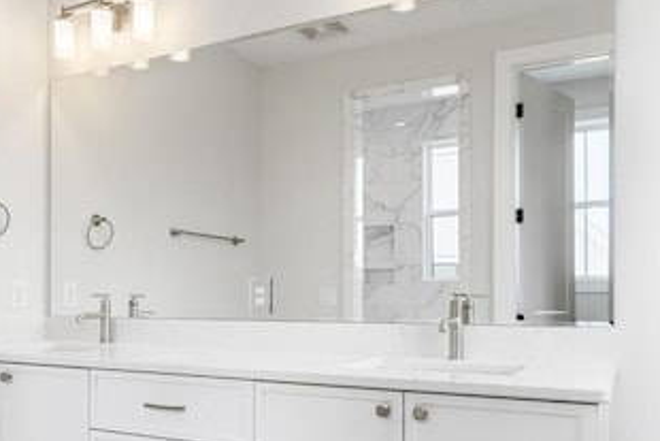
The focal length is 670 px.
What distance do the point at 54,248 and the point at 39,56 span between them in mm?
789

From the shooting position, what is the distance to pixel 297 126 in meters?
2.36

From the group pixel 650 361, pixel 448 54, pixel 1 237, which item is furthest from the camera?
pixel 1 237

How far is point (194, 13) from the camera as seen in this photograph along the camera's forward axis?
102 inches

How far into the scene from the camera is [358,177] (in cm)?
222

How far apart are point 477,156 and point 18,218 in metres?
1.81

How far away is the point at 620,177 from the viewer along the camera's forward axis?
1.86 metres

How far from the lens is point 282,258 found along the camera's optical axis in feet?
7.65

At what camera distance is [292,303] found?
2287mm

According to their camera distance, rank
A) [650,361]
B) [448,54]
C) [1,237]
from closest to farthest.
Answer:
1. [650,361]
2. [448,54]
3. [1,237]

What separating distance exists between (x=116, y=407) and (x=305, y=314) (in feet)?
2.29

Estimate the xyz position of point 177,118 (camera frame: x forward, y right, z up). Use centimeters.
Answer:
(261, -58, 38)

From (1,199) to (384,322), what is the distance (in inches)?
62.6

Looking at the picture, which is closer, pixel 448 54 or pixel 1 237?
pixel 448 54

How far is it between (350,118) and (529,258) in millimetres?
738

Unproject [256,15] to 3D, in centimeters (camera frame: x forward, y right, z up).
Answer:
(246, -26, 70)

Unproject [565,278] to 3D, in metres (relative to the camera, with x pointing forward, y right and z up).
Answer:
(1.89, 0.66, -0.17)

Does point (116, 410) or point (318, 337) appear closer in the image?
point (116, 410)

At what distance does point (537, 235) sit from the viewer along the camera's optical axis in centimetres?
196

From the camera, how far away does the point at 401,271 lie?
2107 mm

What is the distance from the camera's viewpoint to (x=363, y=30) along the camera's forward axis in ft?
7.38

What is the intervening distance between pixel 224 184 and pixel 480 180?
95 cm

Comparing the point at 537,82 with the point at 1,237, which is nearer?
the point at 537,82
